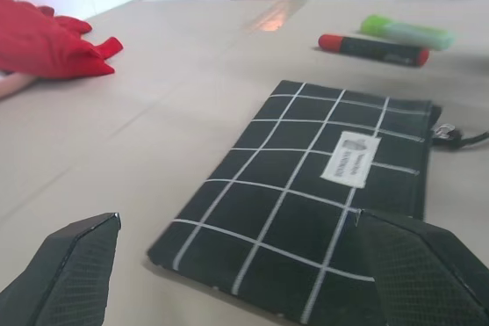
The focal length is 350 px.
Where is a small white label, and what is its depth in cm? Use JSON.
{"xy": [348, 166], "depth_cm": 21.5}
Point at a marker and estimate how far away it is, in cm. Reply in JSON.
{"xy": [371, 49], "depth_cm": 38.9}
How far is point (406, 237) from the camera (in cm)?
7.8
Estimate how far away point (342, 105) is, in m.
0.270
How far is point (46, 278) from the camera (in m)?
0.064
